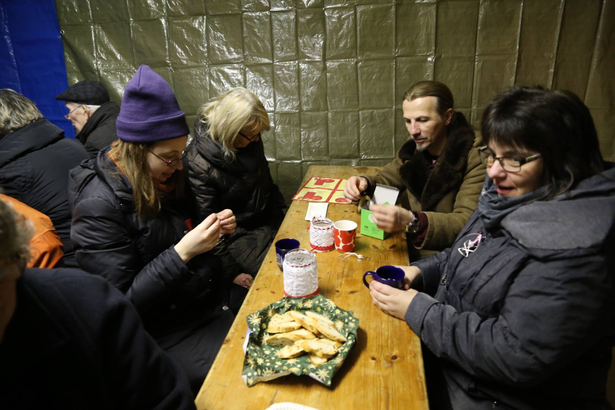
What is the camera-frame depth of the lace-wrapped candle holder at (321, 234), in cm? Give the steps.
Opposite edges: (321, 217), (321, 251)
True size across the view: about 14.4 cm
Apparent size = 251 - 217 = 34 px
Focal length: about 380 px
Depth = focal length * true size / apparent size = 380 * 14.4 / 34 = 160.9 cm
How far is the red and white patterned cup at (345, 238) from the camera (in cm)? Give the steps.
Opposite edges: (345, 219), (345, 252)
True size across the view: about 13.4 cm
Apparent size = 252 - 219 = 33 px
Depth = focal length * true size / apparent size = 380 * 13.4 / 33 = 154.3 cm
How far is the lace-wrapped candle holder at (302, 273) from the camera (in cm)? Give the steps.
Opposite edges: (300, 248), (300, 297)
True size across the view: about 16.0 cm
Apparent size = 297 - 248 = 49 px
Depth = focal length * true size / apparent size = 380 * 16.0 / 49 = 124.1 cm
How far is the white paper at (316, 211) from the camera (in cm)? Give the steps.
Opposite edges: (306, 211), (327, 211)
True size across the view: about 10.9 cm
Apparent size = 327 - 306 = 21 px
Depth = focal length * true size / apparent size = 380 * 10.9 / 21 = 197.2 cm
